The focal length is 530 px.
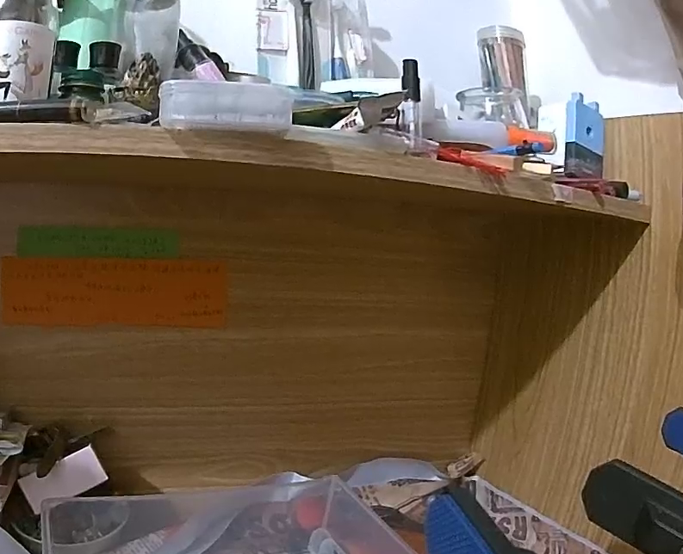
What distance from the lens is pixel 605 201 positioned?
15.08 inches

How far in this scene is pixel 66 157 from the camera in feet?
0.78

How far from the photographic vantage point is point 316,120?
30.6cm

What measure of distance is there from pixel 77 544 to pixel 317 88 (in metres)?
0.44

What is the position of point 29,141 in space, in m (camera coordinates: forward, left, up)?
(0.212, 0.142, 0.069)

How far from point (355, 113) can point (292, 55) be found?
18.9cm

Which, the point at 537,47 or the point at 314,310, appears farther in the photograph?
the point at 537,47

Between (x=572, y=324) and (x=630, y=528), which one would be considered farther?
(x=572, y=324)

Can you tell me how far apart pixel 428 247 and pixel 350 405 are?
18.9cm

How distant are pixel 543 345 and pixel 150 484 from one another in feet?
1.42

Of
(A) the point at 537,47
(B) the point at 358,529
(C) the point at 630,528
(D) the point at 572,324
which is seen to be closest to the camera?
(C) the point at 630,528

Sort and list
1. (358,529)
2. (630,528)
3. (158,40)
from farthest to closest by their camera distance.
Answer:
(358,529)
(158,40)
(630,528)

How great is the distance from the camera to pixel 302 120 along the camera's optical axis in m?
0.30

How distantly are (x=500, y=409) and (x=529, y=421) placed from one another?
1.93 inches

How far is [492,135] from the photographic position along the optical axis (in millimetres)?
382

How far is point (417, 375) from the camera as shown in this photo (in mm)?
587

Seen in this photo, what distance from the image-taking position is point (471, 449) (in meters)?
0.63

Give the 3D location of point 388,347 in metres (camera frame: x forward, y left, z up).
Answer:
(0.566, -0.052, -0.074)

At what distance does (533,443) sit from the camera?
0.53 meters

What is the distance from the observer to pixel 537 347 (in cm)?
54.3

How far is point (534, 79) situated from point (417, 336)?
350 millimetres

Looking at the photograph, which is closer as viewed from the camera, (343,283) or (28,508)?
(28,508)

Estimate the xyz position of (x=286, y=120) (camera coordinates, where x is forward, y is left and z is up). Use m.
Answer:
(0.254, 0.024, 0.077)
